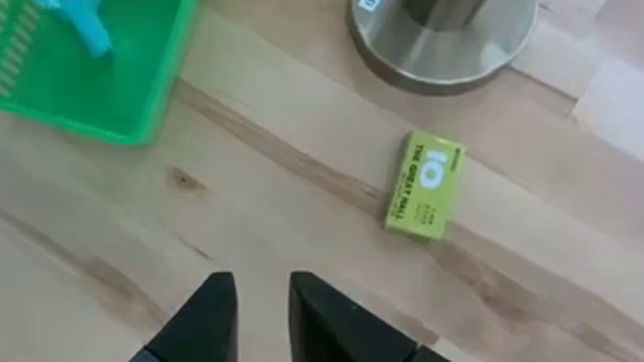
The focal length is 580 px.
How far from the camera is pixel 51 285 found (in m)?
0.30

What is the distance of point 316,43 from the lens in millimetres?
340

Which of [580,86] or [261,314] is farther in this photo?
[580,86]

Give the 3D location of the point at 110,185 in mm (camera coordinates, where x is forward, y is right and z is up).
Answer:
(315, -119, -2)

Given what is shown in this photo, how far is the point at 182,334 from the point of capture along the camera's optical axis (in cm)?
7.6

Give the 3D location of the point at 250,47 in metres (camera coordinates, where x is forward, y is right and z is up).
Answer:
(0.337, -0.042, 0.077)

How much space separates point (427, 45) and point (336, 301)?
25.4 centimetres

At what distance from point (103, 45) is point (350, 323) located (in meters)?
0.29

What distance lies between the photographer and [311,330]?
0.286 feet

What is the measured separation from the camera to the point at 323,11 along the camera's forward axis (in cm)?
34.5

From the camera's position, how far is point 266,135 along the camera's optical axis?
32.6 cm

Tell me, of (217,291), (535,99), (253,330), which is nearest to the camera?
(217,291)

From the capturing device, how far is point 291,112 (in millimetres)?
330

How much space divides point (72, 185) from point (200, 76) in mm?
96

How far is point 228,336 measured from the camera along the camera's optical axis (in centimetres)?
7.7

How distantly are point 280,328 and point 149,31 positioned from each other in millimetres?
187

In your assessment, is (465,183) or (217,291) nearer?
(217,291)

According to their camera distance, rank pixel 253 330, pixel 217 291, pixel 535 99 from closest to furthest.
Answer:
pixel 217 291, pixel 253 330, pixel 535 99

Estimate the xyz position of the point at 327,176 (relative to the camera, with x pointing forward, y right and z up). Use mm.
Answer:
(323, 2, 2)

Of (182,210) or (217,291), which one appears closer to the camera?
(217,291)

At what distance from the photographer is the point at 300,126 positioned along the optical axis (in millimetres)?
328

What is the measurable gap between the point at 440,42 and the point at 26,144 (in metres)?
0.24

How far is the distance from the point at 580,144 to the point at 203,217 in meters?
0.20
